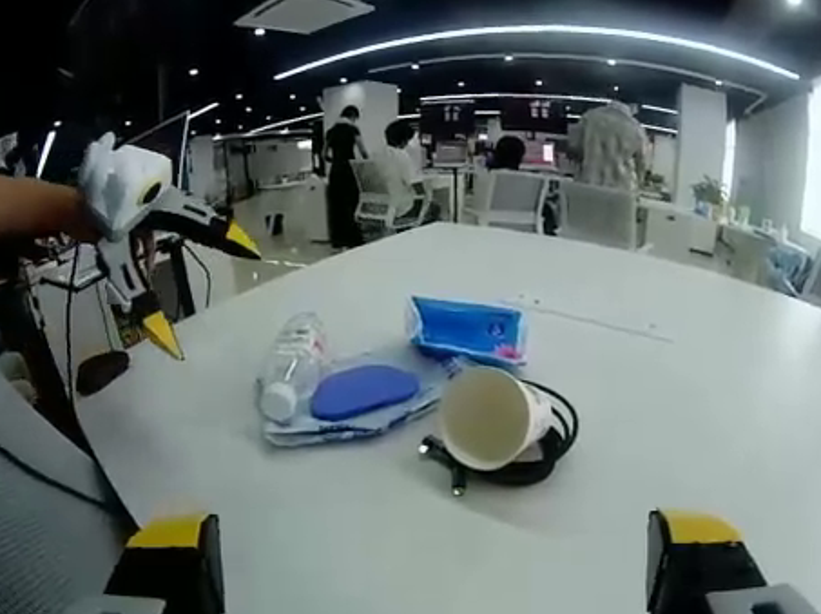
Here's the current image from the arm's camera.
To place the paper cup at the bottle, the robot would have to move it horizontally to the left in the image.
Pushing the bottle to the curved light strip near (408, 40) moves it, in depth from the camera, farther
The answer for where the curved light strip is vertically in the image relative to the paper cup is up.
Along the image's vertical axis, the bottle is displaced from the curved light strip in this direction: down.
